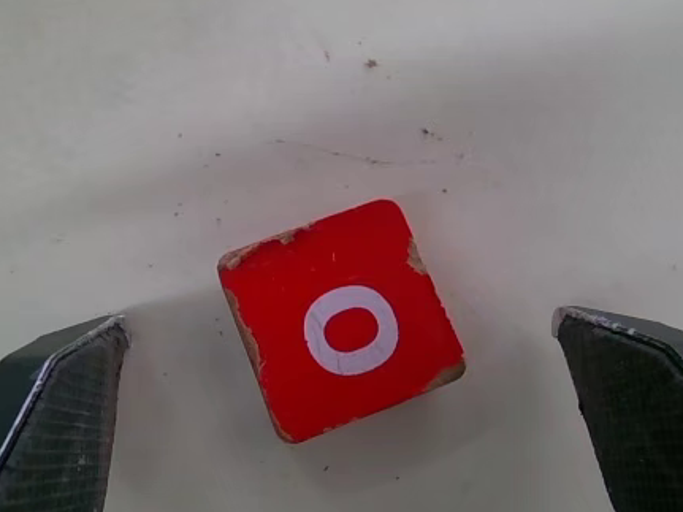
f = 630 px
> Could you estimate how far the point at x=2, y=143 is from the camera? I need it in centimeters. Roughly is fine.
Around 11 centimeters.
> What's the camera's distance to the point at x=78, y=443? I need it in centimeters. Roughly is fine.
It's about 7 centimeters away.
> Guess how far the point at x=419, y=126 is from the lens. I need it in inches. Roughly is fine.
I'd say 5 inches.
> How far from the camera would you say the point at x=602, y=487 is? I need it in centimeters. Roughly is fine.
That's 10 centimeters.
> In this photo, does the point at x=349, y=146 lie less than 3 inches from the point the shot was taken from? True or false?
False.
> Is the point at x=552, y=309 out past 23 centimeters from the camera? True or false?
False.
